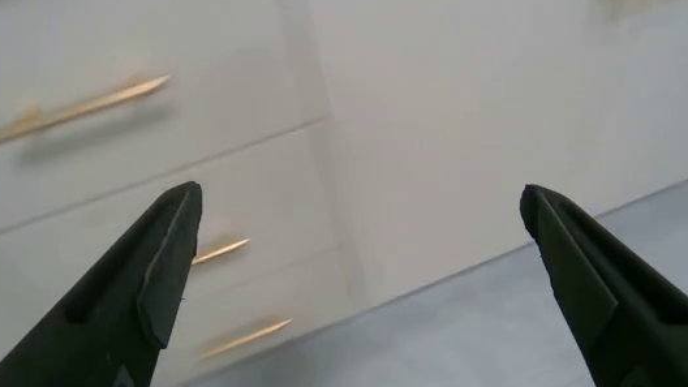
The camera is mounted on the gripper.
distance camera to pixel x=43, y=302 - 48 cm
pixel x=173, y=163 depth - 42 cm
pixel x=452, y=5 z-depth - 44 cm
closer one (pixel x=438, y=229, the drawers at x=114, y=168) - the drawers at x=114, y=168
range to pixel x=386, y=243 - 63 cm
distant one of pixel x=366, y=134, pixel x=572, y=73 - pixel x=572, y=73
